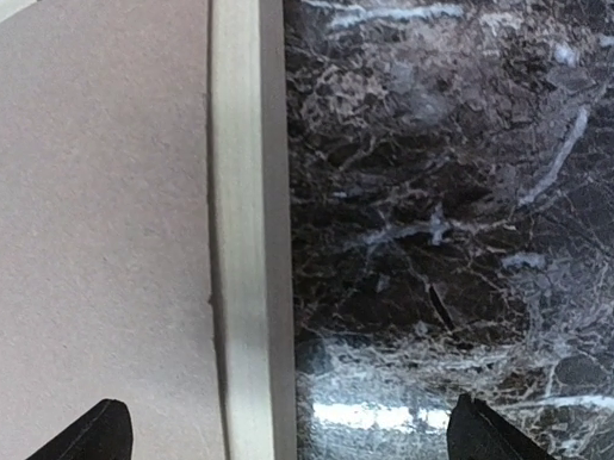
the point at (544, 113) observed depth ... 0.116 m
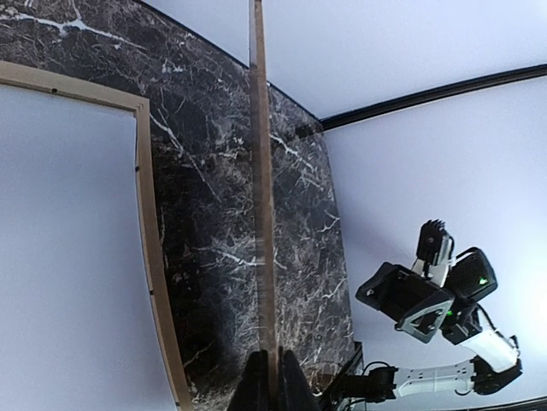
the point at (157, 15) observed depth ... 0.351 m
